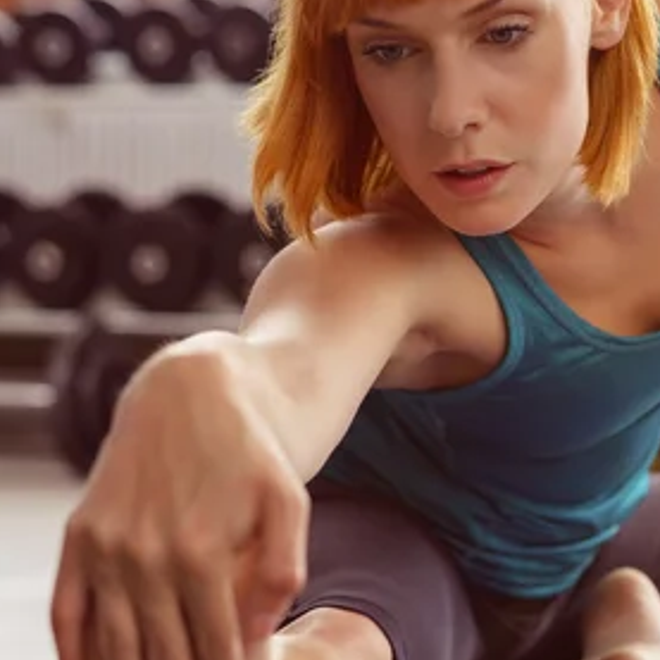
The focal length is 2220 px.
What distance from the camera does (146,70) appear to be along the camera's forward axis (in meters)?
4.73

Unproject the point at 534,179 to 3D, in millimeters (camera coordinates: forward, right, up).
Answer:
(1340, 123, 90)

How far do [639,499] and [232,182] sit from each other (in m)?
3.44

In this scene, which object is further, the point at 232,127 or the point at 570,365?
the point at 232,127

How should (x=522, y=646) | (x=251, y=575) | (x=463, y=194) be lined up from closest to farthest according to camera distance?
(x=251, y=575)
(x=463, y=194)
(x=522, y=646)

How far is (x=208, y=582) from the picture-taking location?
99cm

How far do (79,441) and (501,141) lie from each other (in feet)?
9.56

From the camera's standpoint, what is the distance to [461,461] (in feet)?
5.56

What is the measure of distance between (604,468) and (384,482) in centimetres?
17

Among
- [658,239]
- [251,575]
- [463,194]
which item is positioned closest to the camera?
[251,575]

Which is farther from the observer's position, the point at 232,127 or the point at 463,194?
the point at 232,127

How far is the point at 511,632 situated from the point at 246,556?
879 mm

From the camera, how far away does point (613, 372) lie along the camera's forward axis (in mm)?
1575

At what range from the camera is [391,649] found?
1.51 metres

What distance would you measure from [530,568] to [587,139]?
0.48m

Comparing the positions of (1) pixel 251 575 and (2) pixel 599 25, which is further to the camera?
(2) pixel 599 25

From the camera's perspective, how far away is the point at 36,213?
4857 mm

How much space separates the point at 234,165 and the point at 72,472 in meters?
1.09

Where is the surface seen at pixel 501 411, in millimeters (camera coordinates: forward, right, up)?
(1588, 123, -58)

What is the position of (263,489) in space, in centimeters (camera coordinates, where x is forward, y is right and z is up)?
(101, -3, -7)

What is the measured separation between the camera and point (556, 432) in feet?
5.33

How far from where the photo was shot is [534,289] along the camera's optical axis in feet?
4.90

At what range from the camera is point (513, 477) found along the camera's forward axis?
1706mm
